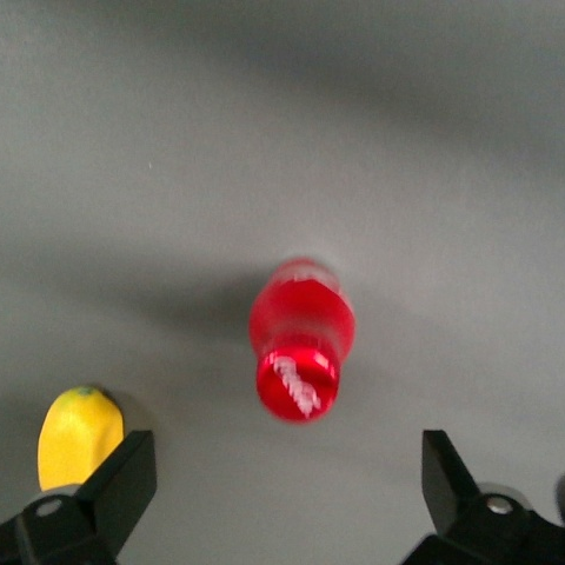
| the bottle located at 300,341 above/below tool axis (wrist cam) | 4 cm up. |
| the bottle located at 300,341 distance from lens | 15 cm. |
